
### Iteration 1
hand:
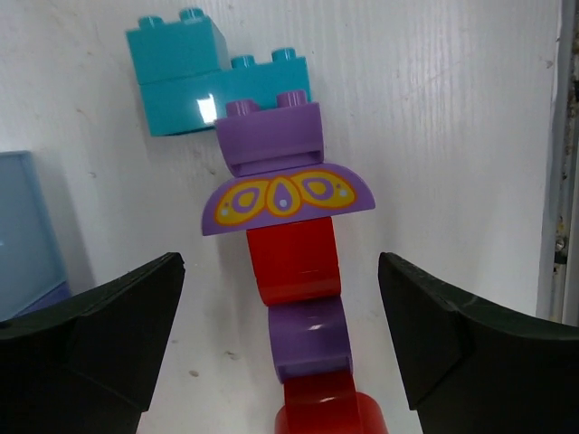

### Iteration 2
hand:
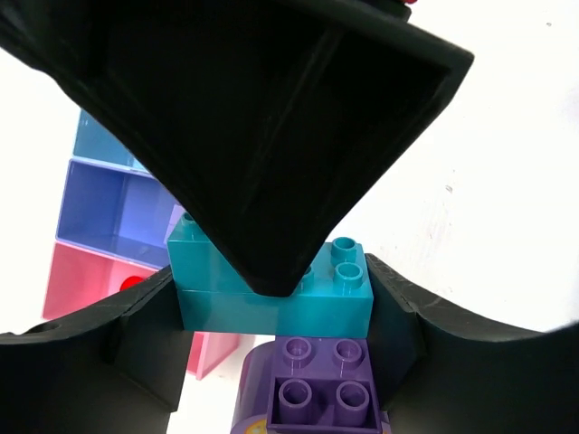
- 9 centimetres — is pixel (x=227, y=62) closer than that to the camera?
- yes
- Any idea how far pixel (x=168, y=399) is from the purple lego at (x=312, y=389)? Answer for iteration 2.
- 4.5 centimetres
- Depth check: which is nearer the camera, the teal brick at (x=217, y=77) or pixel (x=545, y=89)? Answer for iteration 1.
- the teal brick at (x=217, y=77)
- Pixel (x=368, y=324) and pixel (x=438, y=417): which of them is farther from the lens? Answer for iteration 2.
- pixel (x=368, y=324)
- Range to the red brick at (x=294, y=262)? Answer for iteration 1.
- 13.4 centimetres
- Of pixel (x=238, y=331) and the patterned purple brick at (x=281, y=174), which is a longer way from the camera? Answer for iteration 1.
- pixel (x=238, y=331)
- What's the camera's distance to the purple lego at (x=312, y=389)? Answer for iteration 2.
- 10.5 centimetres
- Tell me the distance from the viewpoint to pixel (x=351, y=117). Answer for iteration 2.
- 7.2 centimetres
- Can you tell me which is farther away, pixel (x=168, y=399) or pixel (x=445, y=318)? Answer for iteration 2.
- pixel (x=168, y=399)
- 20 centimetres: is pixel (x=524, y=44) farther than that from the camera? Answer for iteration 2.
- yes
